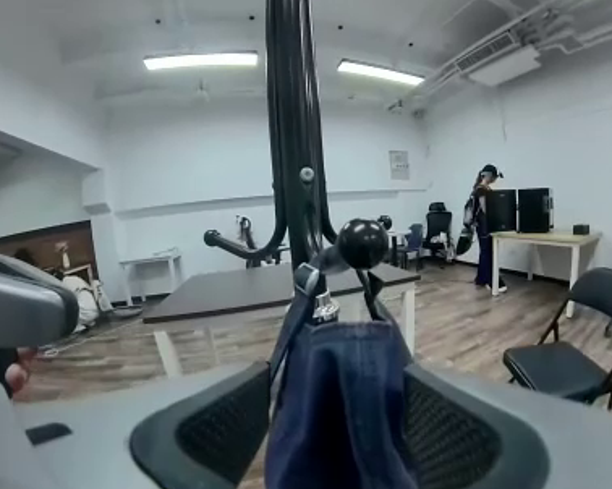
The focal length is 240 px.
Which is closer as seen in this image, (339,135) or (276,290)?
(276,290)

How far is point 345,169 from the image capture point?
4009mm

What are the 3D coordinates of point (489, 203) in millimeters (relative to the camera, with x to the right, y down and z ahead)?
(2064, -480, 2302)

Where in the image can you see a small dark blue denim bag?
[340,423]

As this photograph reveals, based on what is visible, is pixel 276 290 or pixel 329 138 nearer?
pixel 276 290

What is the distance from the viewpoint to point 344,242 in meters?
0.10

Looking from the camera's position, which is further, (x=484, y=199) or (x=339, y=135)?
(x=339, y=135)

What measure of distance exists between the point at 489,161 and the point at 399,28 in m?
2.28

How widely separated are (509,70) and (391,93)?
6.598 ft

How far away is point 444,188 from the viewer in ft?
12.99

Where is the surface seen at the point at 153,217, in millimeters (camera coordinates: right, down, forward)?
(-2329, -409, 3421)

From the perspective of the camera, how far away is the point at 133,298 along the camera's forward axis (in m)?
3.42

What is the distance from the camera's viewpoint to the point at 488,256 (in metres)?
2.50

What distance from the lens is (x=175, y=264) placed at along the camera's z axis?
3.50 metres

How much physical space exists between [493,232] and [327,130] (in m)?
2.94

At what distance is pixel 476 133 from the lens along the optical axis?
3129 mm

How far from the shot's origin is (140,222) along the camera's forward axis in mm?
3387

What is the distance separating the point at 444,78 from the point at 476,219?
2240mm
